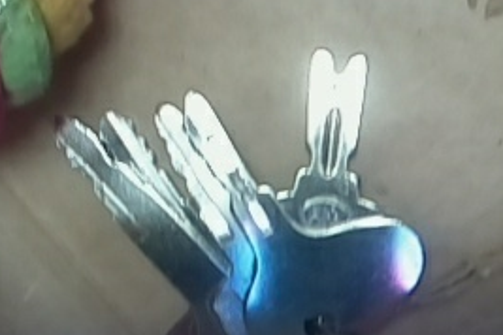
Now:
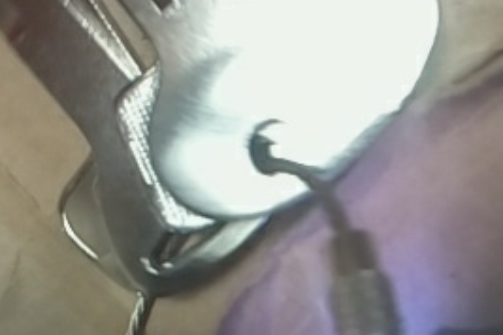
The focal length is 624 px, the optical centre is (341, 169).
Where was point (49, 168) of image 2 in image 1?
[144, 303]
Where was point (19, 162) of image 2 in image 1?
[122, 296]
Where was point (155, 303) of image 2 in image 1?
out of view
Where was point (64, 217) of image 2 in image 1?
out of view
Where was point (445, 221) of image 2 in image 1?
out of view
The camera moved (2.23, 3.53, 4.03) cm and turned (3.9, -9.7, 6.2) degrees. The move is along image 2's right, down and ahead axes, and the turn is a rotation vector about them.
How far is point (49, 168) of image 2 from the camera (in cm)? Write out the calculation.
In image 1: (144, 303)
Lens distortion: small
Without the rotation = (144, 303) rotated by (-3.9, 9.7, -6.2) degrees = (270, 357)
Disparity in x = 270 − 49 = 221 px
Pixels from centre = 270 − 341 = -71 px
Depth = (focal length × move right − pixels from centre × move ahead) / disparity = (624 × 2.23 − (-71) × 4.03) / 221 = (1391.52 − (-286.13)) / 221 = 1677.65 / 221 = 7.6 cm
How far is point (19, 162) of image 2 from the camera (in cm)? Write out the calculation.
In image 1: (122, 296)
Lens distortion: too large to triangulate
Depth by eye ≈ 7.6 cm
